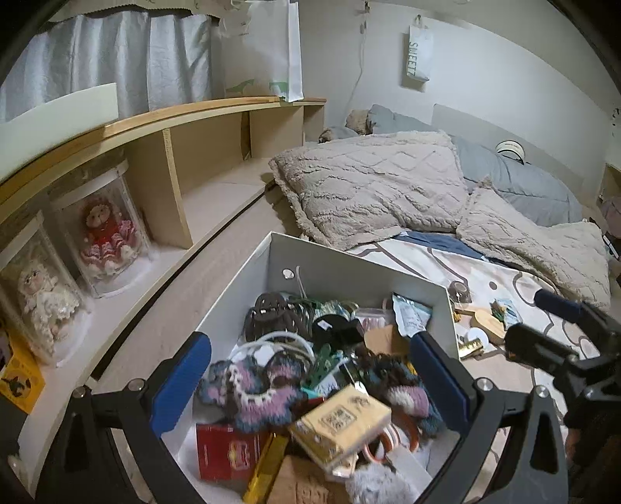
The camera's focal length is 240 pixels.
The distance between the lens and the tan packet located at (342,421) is 163 mm.
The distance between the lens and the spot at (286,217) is 620 mm.
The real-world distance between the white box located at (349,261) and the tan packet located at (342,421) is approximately 205 mm.
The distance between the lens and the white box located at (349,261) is 316 mm.
